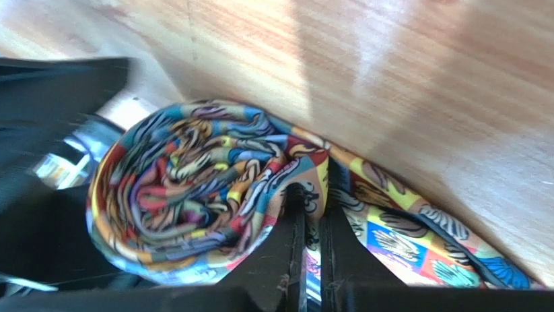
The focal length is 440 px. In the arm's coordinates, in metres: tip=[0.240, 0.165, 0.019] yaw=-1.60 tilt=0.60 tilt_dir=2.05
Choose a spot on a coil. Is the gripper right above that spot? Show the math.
Coil: pixel (187, 187)
Spot straight below the gripper: (336, 178)
Offset right in the picture ≈ -0.036 m
Offset up in the picture ≈ 0.016 m (measured parallel to the ground, though from here the point appears below the landing spot)
Picture right, in the arm's axes = (cos(yaw), sin(yaw)) = (cos(-1.60), sin(-1.60)) = (-0.029, -1.000)
Picture up, in the arm's axes = (-sin(yaw), cos(yaw)) = (1.000, -0.029)
Move = offset right × picture right + offset up × picture up = -0.036 × (-0.029, -1.000) + 0.016 × (1.000, -0.029) = (0.017, 0.036) m
New position = tip + move = (0.240, 0.165) + (0.017, 0.036) = (0.257, 0.201) m
Distance to move = √(0.017² + 0.036²) = 0.040 m
Lined up (within 0.02 m)? 0.040 ≥ 0.02, so no
